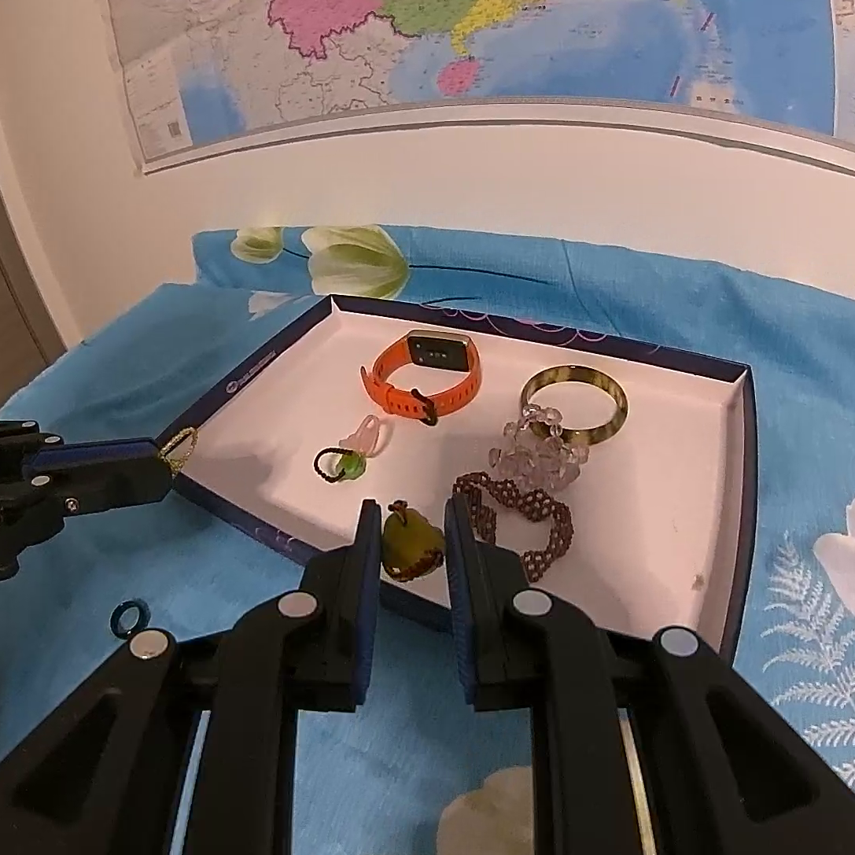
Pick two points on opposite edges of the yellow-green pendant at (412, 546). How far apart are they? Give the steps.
Actual span ≈ 1.9 cm
Endpoints: (411, 580), (414, 508)
Span in pixels = √((414 − 411)² + (580 − 508)²) = 72 px
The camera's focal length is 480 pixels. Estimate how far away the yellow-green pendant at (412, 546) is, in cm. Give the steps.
Depth = focal length × actual span / span in pixels = 480 × 1.9 / 72 = 12.7 cm
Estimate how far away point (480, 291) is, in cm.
38.2
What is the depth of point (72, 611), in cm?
19.5
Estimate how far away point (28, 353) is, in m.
1.035
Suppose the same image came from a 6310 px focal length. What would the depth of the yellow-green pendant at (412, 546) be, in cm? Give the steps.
Depth = focal length × actual span / span in pixels = 6310 × 1.9 / 72 = 166.5 cm
